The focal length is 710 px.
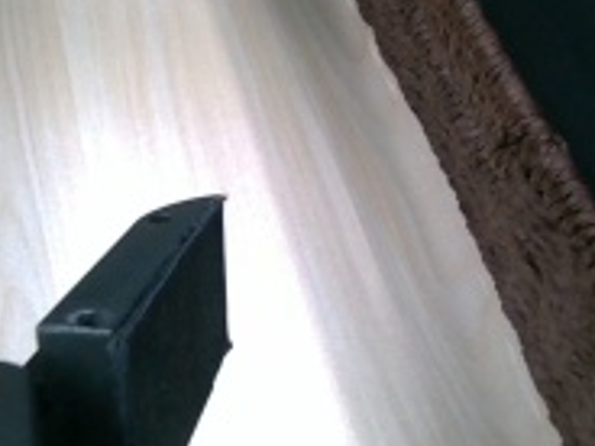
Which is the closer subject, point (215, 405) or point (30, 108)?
point (215, 405)

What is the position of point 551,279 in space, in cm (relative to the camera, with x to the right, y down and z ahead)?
(6.8, 1.5, 18.2)

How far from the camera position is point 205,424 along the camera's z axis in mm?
261

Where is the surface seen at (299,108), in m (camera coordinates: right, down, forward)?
(0.001, -0.052, 0.315)

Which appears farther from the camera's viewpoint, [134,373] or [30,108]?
[30,108]

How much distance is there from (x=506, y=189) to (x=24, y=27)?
27.3cm

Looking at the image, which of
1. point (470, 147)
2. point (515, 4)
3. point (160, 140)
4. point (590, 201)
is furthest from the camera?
point (160, 140)

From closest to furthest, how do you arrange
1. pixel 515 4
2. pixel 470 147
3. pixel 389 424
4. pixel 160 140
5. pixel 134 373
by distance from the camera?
1. pixel 134 373
2. pixel 470 147
3. pixel 389 424
4. pixel 515 4
5. pixel 160 140

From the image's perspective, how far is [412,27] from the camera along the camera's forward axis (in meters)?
0.241

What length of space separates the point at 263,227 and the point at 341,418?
8.3 cm

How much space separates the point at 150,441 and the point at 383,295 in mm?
200

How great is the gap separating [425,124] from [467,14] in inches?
4.60

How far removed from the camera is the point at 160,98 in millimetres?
329

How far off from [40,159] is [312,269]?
5.32 inches

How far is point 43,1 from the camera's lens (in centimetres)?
36.7

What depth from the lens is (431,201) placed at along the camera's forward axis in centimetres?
28.4

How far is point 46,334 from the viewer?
71mm

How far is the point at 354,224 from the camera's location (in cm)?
28.6

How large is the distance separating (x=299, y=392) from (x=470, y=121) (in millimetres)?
117

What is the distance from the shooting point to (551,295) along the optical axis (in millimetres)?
185

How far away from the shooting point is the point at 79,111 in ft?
1.091

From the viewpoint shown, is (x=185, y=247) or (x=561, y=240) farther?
(x=561, y=240)

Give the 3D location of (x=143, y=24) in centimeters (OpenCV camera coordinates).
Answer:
(-7.4, -9.8, 35.0)
